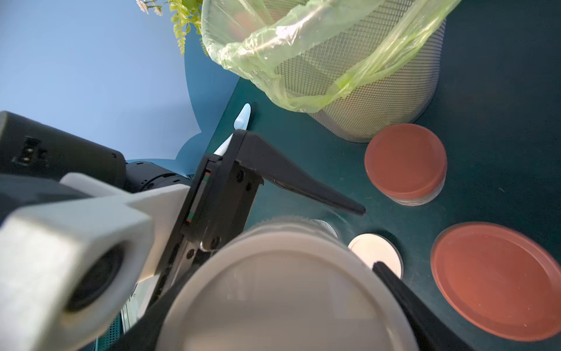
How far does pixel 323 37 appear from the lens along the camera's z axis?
13.0 centimetres

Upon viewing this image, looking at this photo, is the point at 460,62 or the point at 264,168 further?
the point at 460,62

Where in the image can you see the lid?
(282, 292)

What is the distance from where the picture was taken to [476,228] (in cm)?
17.9

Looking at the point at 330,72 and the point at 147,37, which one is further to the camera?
the point at 147,37

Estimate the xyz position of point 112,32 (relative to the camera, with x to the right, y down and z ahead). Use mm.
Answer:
(-419, -305, 487)

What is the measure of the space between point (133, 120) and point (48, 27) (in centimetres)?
23.6

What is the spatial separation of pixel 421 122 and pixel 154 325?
395 millimetres

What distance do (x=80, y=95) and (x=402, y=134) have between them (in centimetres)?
72.4

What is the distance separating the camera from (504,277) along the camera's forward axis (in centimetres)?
16.2

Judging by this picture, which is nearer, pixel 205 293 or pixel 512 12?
pixel 205 293

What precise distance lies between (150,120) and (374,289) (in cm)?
73.8

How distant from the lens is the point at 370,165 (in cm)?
24.7

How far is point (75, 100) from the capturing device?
0.502 metres

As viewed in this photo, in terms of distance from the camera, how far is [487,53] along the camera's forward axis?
0.291 metres

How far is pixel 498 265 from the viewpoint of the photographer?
0.543 feet

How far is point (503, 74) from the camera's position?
0.274m

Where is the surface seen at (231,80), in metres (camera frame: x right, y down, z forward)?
(-0.177, -0.282, 0.707)
